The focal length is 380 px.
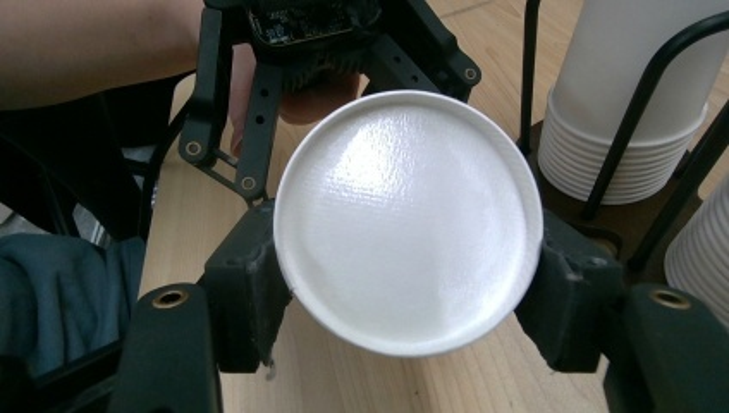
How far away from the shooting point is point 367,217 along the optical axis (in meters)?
0.080

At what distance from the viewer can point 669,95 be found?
0.169 meters

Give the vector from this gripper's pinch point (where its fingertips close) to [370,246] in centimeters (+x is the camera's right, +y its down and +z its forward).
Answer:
(-0.7, 0.2, -3.3)

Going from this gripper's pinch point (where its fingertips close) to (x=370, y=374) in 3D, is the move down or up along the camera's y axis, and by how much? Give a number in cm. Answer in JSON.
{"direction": "down", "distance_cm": 8.7}

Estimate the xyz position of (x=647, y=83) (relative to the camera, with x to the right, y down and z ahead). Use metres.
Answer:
(0.115, -0.050, 0.150)

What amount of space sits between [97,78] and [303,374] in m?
0.244

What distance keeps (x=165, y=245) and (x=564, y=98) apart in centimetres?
30.6

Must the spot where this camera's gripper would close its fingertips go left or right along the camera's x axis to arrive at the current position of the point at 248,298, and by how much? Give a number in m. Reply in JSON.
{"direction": "left", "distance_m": 0.030}

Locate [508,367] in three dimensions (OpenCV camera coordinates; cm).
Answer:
(7.5, 8.4, 19.4)

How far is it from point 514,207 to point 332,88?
5.14 inches

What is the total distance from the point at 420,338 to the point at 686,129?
0.647 ft

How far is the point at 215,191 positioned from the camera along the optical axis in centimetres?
33.2

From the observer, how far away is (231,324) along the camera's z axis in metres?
0.070

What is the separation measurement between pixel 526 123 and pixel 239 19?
189 mm

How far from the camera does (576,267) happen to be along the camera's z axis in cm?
6.9

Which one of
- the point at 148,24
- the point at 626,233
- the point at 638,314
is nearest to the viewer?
the point at 638,314

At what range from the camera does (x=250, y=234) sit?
0.081 meters

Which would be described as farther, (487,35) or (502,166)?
(487,35)

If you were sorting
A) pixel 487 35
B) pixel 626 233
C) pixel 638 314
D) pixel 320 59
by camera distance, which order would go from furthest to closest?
pixel 487 35 > pixel 626 233 > pixel 320 59 > pixel 638 314

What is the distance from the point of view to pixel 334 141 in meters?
0.081

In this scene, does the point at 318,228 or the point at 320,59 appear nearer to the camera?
the point at 318,228

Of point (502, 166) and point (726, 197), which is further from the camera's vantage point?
point (726, 197)

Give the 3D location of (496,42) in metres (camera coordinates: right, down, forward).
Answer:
(0.135, -0.167, 0.378)

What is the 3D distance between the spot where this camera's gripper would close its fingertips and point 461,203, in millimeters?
35

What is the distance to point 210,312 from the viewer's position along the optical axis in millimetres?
66

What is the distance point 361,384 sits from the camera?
20.6 centimetres

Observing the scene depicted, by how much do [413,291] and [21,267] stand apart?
347 mm
